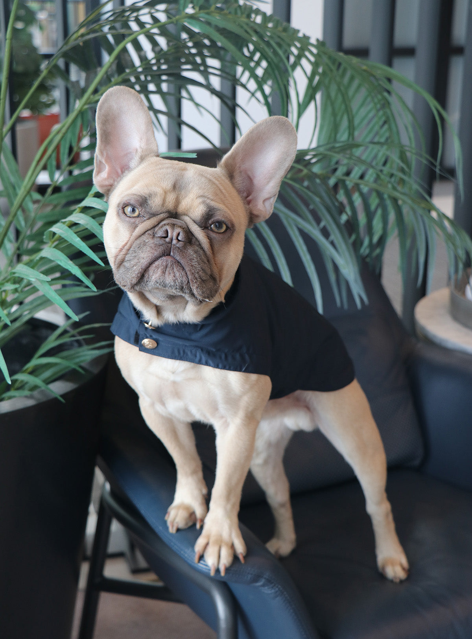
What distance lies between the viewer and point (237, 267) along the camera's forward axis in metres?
0.84

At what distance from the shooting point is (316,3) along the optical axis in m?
2.28

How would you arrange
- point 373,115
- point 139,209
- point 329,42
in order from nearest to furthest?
point 139,209 < point 373,115 < point 329,42

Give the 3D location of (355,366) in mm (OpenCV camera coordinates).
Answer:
(279, 110, 1435)

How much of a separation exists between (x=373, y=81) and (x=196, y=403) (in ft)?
2.22

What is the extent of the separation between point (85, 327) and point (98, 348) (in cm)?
12

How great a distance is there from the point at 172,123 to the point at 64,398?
87 centimetres

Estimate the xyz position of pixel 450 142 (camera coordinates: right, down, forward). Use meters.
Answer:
(1.53, -1.27, 4.39)

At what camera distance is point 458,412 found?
1.34 meters

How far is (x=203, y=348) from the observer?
812 millimetres

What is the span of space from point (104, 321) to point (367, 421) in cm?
52

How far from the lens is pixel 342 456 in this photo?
4.39 feet

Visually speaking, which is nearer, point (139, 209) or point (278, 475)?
point (139, 209)

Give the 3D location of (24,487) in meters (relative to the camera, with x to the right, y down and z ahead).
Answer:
(-0.31, 0.25, 0.90)

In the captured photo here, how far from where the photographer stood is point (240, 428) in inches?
33.6

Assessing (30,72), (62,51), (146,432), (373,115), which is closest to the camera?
(62,51)

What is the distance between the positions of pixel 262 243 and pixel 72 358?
0.55 meters

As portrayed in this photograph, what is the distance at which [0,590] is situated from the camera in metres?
0.91

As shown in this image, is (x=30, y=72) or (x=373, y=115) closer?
(x=373, y=115)

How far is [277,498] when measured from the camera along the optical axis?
1.13m

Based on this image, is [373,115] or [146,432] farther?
[373,115]

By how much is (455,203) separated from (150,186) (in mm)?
1353

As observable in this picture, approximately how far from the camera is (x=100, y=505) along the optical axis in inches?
50.5
